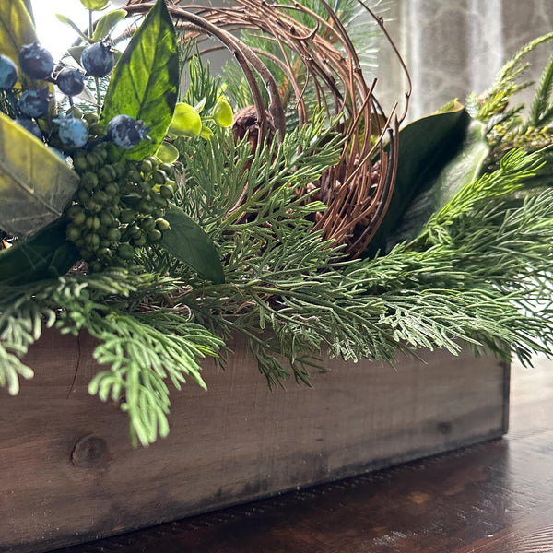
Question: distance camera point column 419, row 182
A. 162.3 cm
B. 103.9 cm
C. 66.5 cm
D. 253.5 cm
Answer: C

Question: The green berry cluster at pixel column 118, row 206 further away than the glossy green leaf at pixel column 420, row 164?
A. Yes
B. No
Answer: B

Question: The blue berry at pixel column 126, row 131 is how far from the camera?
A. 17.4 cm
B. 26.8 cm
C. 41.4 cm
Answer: C

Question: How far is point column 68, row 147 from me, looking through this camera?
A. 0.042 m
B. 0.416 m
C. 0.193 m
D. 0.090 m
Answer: B

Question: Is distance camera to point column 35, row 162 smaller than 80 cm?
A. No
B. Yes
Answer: B

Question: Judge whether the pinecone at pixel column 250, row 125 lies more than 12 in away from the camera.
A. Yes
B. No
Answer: A

